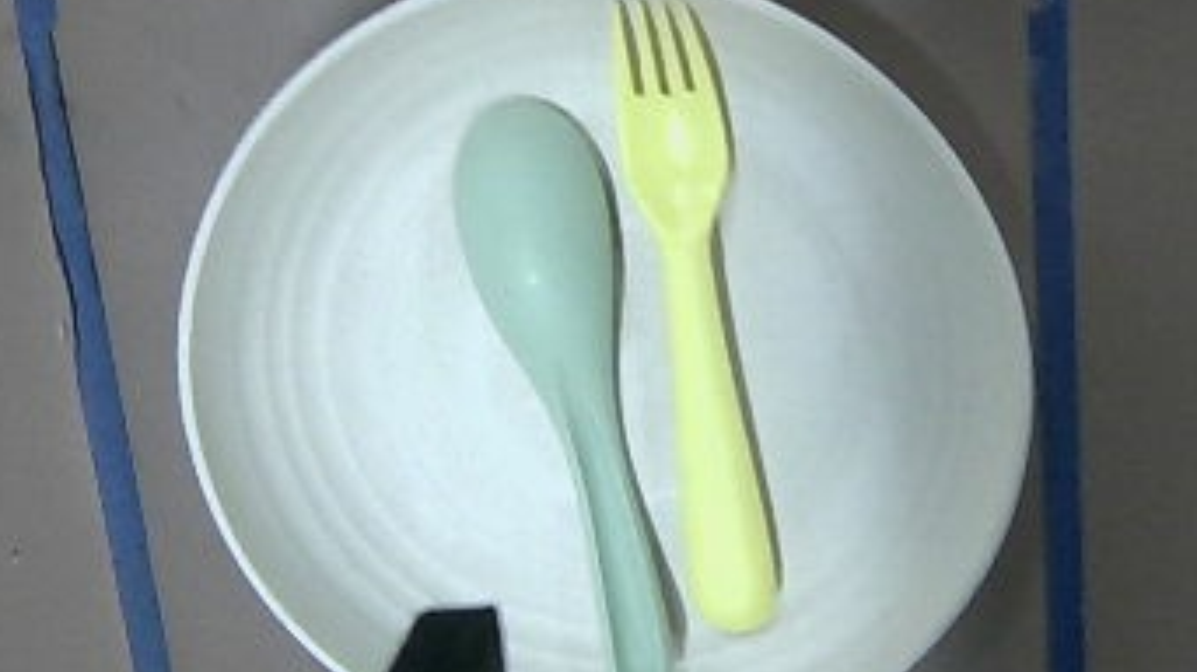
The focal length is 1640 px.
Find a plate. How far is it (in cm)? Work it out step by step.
Pixel: (376, 449)
Edges: (212, 192), (1001, 536)
Size in the image = sqrt((1001 - 212)^2 + (536 - 192)^2) = 861 px
Actual size: about 20.8 cm
Depth = focal length * actual size / size in the image = 1640 * 20.8 / 861 = 39.6 cm
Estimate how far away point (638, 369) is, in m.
0.413
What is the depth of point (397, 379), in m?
0.413
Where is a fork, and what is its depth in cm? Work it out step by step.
Pixel: (670, 113)
Edges: (656, 10), (750, 629)
Size in the image = sqrt((750 - 656)^2 + (629 - 10)^2) = 626 px
Actual size: about 15.8 cm
Depth = focal length * actual size / size in the image = 1640 * 15.8 / 626 = 41.4 cm
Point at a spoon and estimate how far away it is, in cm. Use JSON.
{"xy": [530, 194], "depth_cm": 39.0}
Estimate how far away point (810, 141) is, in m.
0.398
